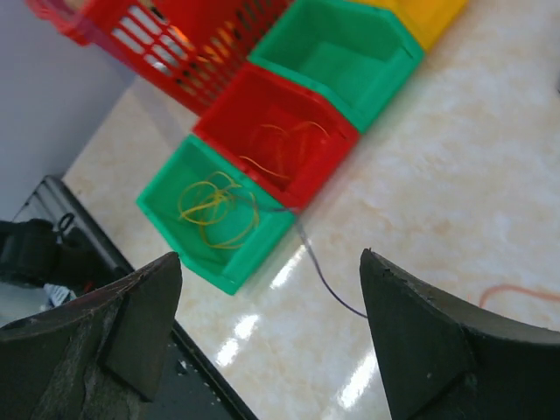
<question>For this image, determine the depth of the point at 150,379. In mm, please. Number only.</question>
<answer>111</answer>
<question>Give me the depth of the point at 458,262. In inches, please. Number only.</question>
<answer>13.0</answer>
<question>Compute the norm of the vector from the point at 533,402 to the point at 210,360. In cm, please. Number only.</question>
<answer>40.8</answer>
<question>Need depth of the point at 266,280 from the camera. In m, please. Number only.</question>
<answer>0.417</answer>
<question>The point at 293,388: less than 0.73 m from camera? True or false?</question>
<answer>true</answer>
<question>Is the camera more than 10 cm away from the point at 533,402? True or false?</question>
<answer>false</answer>
